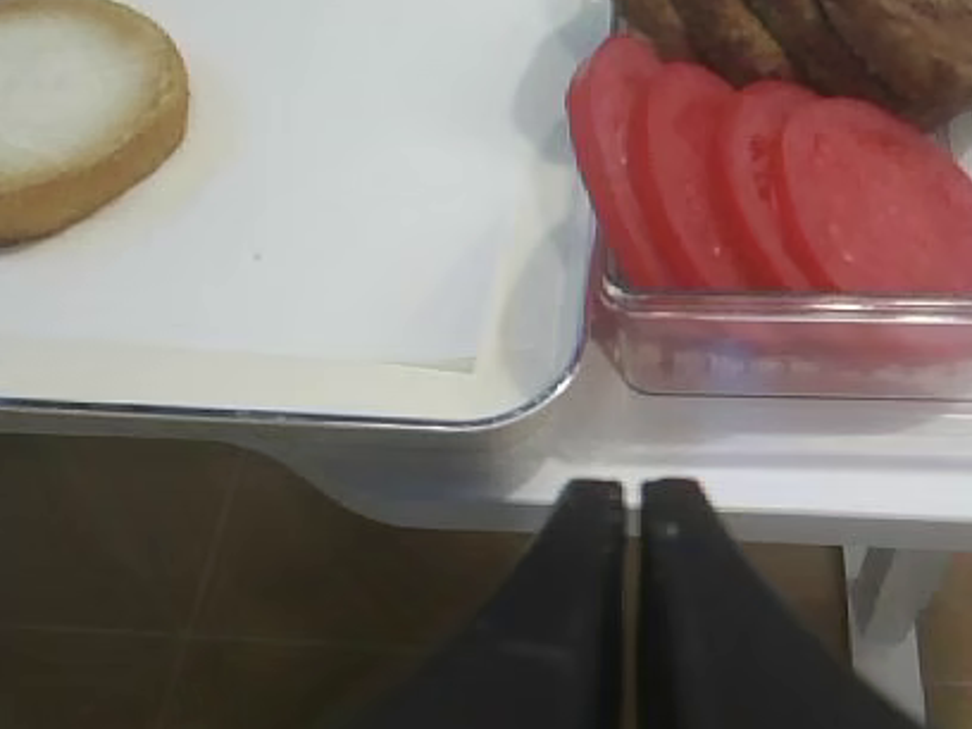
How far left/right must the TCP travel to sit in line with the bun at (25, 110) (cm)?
left 17.9

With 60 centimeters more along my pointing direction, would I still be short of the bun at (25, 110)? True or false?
false

